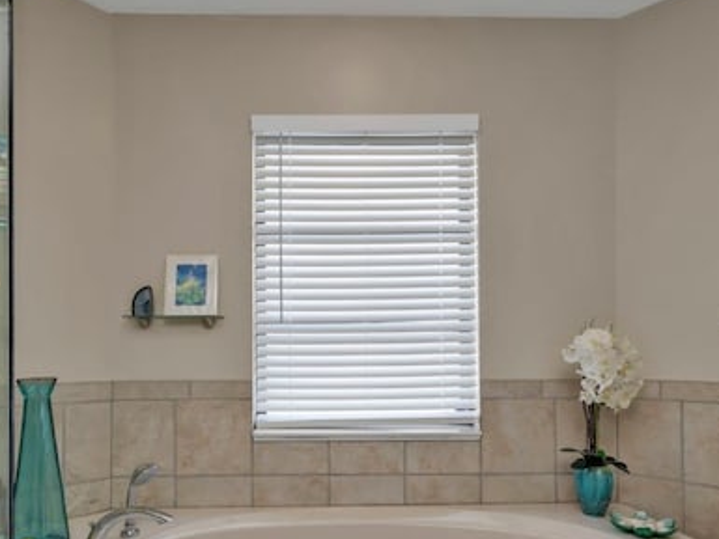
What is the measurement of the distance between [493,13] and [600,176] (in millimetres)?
716

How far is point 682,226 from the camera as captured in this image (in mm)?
2099

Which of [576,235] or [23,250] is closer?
[23,250]

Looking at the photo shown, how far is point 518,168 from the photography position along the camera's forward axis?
7.40ft

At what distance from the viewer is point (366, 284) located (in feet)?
7.15

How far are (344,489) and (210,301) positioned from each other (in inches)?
33.1

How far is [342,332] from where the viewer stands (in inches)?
85.0

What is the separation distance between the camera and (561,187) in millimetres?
2257

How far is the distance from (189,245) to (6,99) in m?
0.85

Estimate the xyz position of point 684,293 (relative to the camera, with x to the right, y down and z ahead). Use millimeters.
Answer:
(1111, 90, 2072)

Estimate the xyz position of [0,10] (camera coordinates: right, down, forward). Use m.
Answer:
(-0.85, -0.61, 1.39)

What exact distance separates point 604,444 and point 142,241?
6.04 ft

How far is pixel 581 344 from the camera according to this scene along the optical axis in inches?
78.7

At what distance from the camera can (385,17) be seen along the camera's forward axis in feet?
7.39

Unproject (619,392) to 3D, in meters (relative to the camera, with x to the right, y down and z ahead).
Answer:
(0.86, 0.42, 1.97)

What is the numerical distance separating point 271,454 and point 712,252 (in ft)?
5.45

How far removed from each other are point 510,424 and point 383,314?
62cm

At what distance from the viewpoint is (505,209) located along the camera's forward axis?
2.24 metres

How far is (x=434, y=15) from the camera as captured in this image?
2258mm
